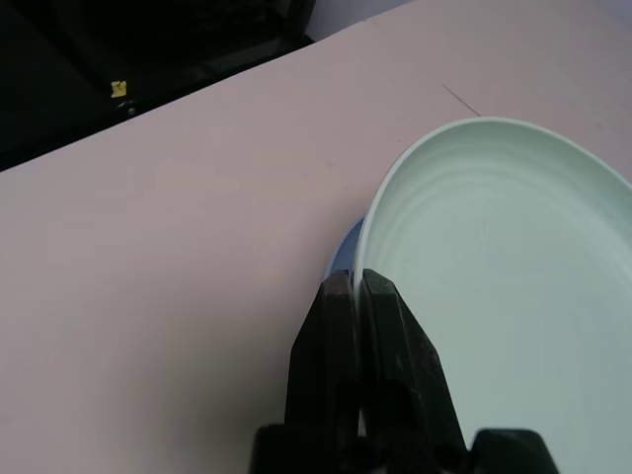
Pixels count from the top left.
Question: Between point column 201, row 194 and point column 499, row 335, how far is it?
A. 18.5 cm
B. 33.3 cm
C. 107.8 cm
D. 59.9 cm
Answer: A.

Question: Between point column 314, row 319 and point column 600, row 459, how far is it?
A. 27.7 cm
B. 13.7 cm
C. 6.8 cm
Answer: B.

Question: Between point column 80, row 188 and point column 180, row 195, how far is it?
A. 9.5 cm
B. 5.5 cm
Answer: B.

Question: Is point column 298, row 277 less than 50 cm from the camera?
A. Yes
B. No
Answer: A.

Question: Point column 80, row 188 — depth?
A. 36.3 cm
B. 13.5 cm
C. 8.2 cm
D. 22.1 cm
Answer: D.

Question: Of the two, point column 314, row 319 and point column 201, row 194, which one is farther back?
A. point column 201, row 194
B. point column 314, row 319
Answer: A.

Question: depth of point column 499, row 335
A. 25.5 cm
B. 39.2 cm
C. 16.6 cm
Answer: C.

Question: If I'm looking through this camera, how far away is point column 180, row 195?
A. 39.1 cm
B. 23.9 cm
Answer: B.

